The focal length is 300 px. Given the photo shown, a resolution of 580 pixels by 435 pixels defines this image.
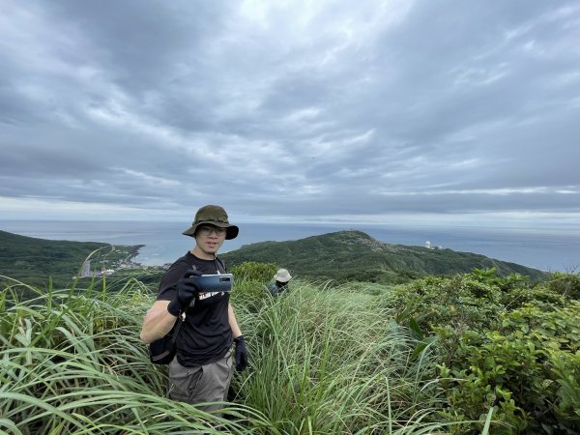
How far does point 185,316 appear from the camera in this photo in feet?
7.98

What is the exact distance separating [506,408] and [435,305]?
195 centimetres

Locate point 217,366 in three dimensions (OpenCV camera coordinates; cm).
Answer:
(-61, 125, 254)

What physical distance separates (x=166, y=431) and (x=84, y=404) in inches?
21.1

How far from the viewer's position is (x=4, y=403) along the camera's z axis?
1638 millimetres

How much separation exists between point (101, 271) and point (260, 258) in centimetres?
7510

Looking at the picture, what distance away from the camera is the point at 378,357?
2.98 metres

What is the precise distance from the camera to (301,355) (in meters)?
3.18

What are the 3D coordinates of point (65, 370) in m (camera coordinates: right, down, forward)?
(-1.45, 0.99, 1.95)

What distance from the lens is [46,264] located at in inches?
2611

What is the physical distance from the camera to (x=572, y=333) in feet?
7.29

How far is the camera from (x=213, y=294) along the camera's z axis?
2461 millimetres

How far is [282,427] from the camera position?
2.08m

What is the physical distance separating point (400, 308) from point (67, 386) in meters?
3.90

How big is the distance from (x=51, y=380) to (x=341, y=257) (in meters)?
77.6

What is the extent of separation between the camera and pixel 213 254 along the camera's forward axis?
2732 mm

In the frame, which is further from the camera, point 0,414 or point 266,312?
point 266,312

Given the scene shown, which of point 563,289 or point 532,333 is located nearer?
point 532,333

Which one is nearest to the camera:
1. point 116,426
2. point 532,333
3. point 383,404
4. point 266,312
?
point 116,426

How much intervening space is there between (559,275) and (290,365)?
4806mm

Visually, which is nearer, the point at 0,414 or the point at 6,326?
the point at 0,414

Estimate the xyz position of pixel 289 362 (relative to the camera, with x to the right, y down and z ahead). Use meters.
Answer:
(0.00, 1.42, 2.96)

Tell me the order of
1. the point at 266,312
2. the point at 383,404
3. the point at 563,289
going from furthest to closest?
the point at 563,289 > the point at 266,312 > the point at 383,404
